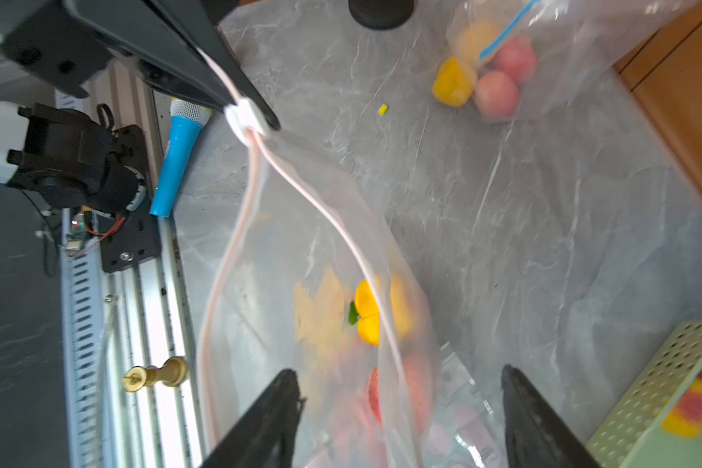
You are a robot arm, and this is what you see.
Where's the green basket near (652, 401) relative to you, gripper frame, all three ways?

263 mm to the right, 242 mm down, 160 mm forward

